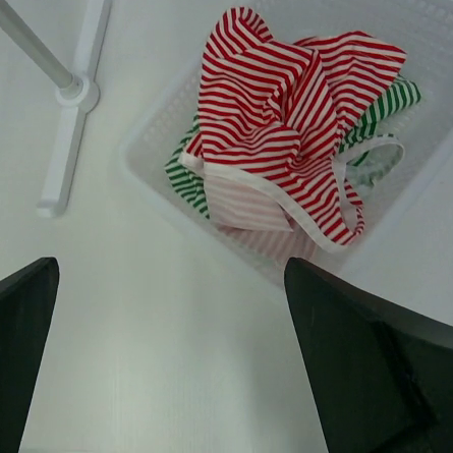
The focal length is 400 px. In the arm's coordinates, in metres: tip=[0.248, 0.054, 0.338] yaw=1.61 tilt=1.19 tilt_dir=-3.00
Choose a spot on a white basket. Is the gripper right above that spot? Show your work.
White basket: pixel (151, 174)
Spot straight below the gripper: (245, 314)
Gap right in the image ≈ -0.090 m
Gap up in the image ≈ 0.151 m
Image right, in the arm's axes = (cos(yaw), sin(yaw)) = (cos(1.61), sin(1.61)) = (-0.039, 0.999)
Image up, in the arm's axes = (-sin(yaw), cos(yaw)) = (-0.999, -0.039)
Move = gap right * image right + gap up * image up = -0.090 * (-0.039, 0.999) + 0.151 * (-0.999, -0.039) = (-0.147, -0.096) m
New position = tip + move = (0.248, 0.054) + (-0.147, -0.096) = (0.101, -0.042) m
Distance to move = sqrt((-0.147)^2 + (-0.096)^2) = 0.176 m
Lined up (within 0.02 m)? 0.176 >= 0.02, so no
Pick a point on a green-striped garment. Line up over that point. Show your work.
Green-striped garment: pixel (185, 181)
Spot straight below the gripper: (245, 314)
Gap right in the image ≈ -0.059 m
Gap up in the image ≈ 0.152 m
Image right, in the arm's axes = (cos(yaw), sin(yaw)) = (cos(1.61), sin(1.61)) = (-0.039, 0.999)
Image up, in the arm's axes = (-sin(yaw), cos(yaw)) = (-0.999, -0.039)
Move = gap right * image right + gap up * image up = -0.059 * (-0.039, 0.999) + 0.152 * (-0.999, -0.039) = (-0.150, -0.065) m
New position = tip + move = (0.248, 0.054) + (-0.150, -0.065) = (0.098, -0.011) m
Distance to move = sqrt((-0.150)^2 + (-0.065)^2) = 0.163 m
Lined up already (within 0.02 m)? 0.163 >= 0.02, so no
